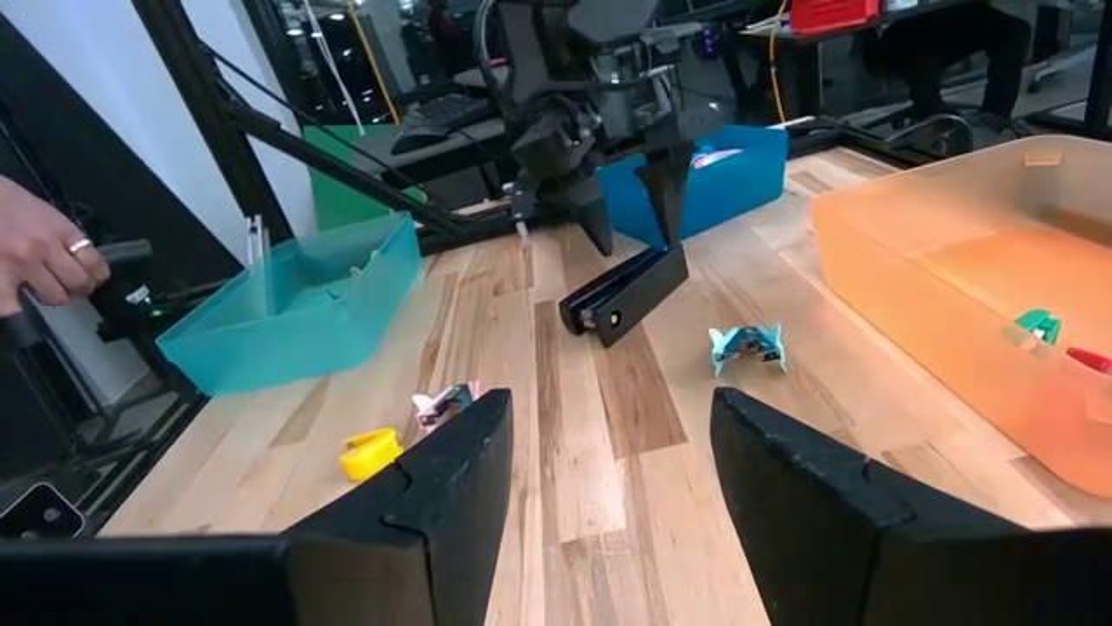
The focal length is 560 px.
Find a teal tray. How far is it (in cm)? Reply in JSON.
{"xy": [291, 324], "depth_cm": 48.4}
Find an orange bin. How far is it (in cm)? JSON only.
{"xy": [963, 242], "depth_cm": 43.6}
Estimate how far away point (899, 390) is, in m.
0.317
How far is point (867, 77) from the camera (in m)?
2.914
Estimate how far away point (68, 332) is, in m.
2.582
